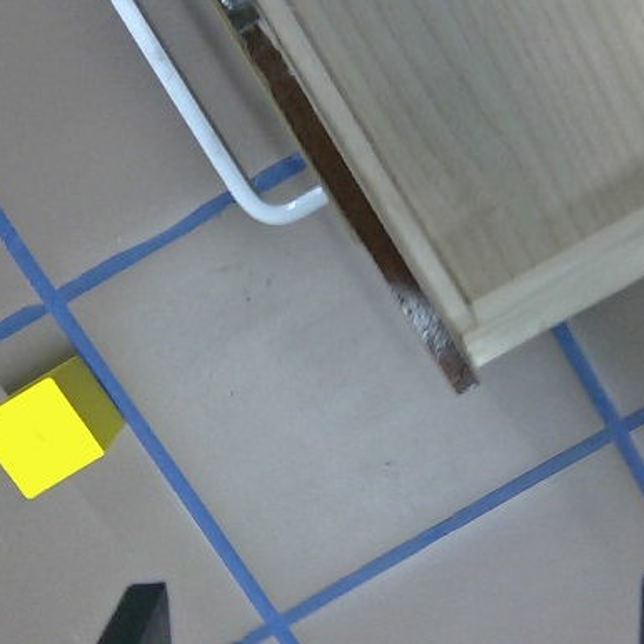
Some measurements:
The TCP must translate sideways to align with the block, by 0.156 m to the left.
The block lies ahead of the gripper tips, along the gripper axis, by 0.228 m.
